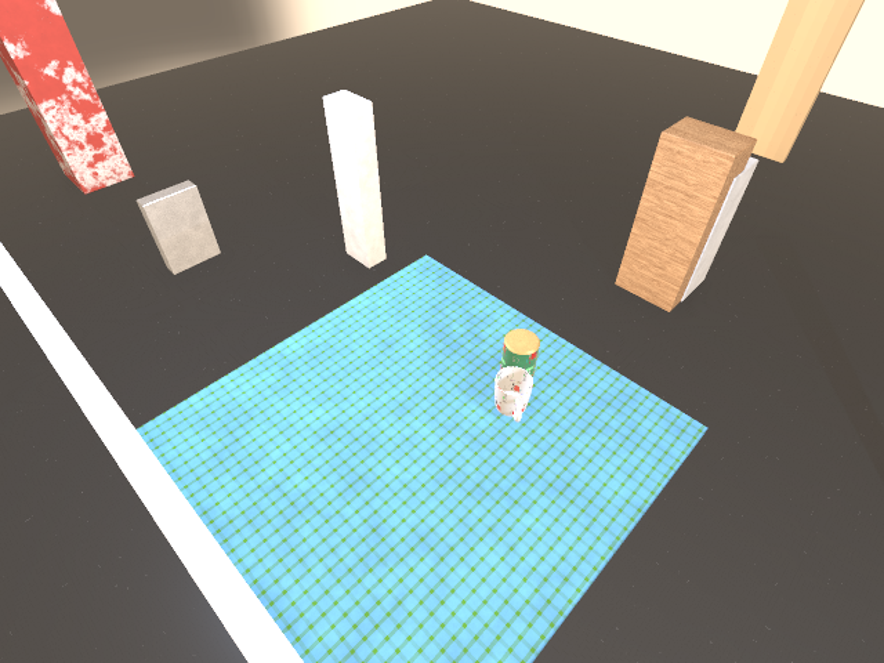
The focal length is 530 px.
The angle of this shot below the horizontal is 45 degrees.
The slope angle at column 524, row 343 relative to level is 0 degrees.
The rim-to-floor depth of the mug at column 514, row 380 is 0.074 meters.
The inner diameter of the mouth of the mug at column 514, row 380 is 0.073 meters.
